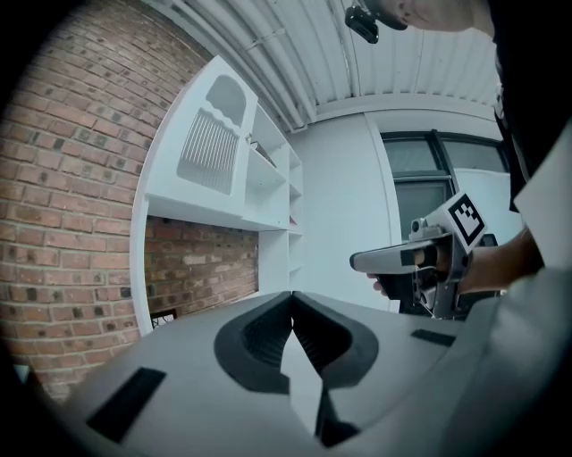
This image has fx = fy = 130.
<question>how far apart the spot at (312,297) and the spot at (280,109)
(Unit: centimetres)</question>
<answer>Just about 164.3cm.</answer>
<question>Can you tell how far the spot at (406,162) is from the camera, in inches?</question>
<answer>Somewhere near 50.3in.</answer>
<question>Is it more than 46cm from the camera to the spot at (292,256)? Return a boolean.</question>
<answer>True</answer>
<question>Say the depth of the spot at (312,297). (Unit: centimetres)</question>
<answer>9.6cm from the camera.</answer>
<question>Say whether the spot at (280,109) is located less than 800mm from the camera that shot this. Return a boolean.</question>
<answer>False</answer>
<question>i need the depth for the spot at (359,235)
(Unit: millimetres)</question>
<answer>Somewhere near 1149mm.</answer>
